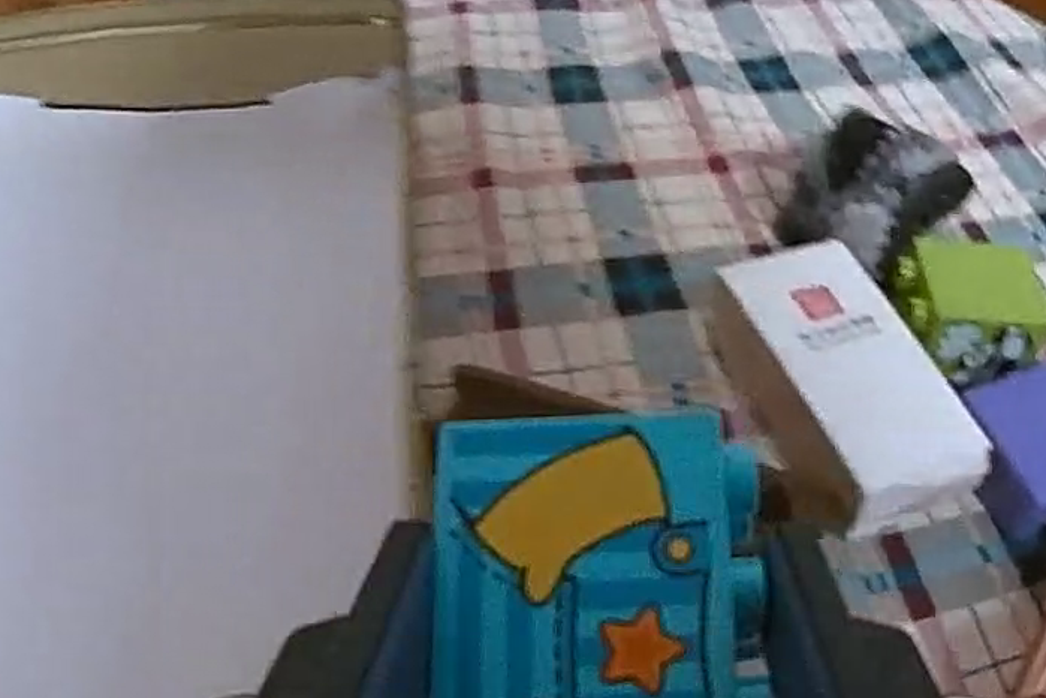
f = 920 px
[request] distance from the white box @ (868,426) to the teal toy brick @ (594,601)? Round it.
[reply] My estimate is 12 centimetres.
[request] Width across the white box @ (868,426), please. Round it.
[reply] 5 centimetres, roughly.
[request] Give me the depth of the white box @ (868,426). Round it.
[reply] Roughly 21 centimetres from the viewpoint.
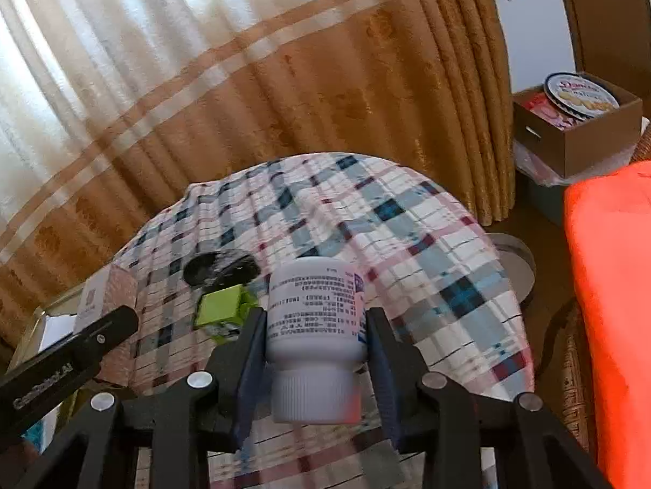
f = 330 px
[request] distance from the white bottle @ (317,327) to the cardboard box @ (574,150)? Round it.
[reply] My estimate is 83 centimetres.
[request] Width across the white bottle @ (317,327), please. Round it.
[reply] 3 centimetres, roughly.
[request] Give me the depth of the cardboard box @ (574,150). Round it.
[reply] Roughly 60 centimetres from the viewpoint.
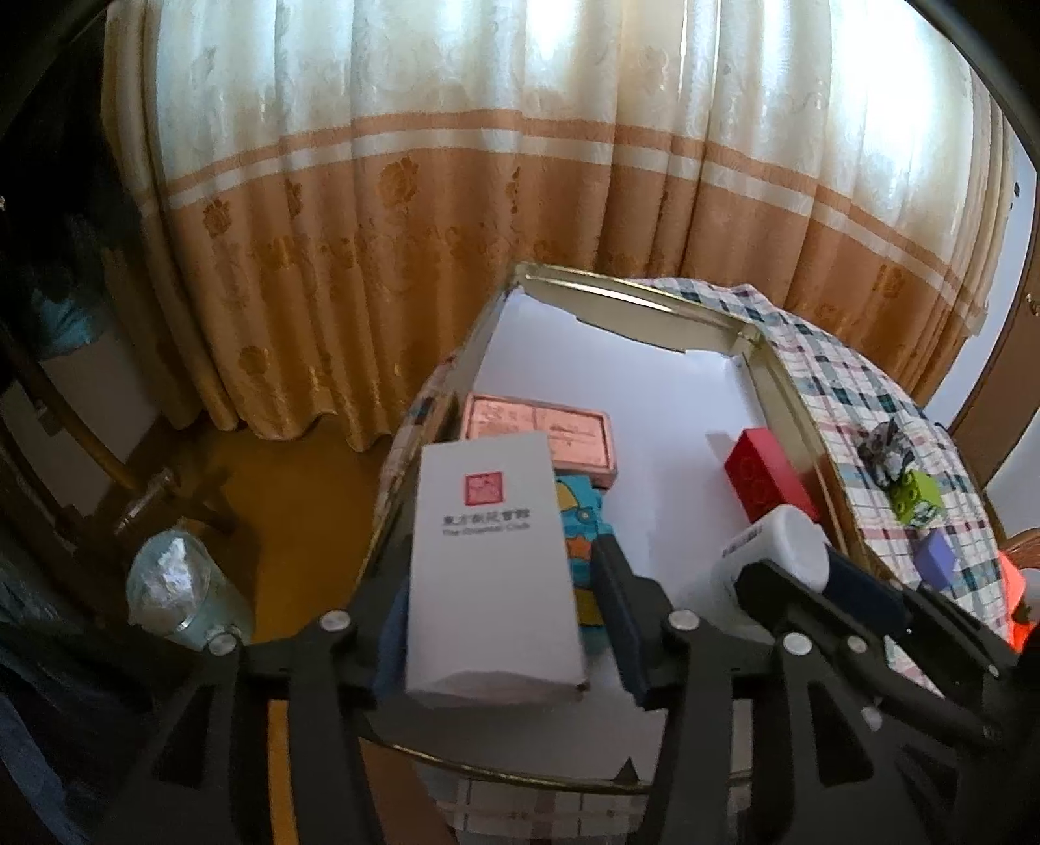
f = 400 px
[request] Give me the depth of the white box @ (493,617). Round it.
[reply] Roughly 9 centimetres from the viewpoint.
